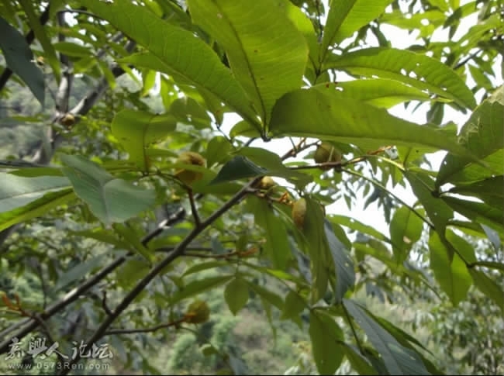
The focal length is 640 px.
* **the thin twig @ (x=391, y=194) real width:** 0.1in
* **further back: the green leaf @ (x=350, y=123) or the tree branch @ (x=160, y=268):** The tree branch
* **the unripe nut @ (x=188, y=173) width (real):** 1.0in
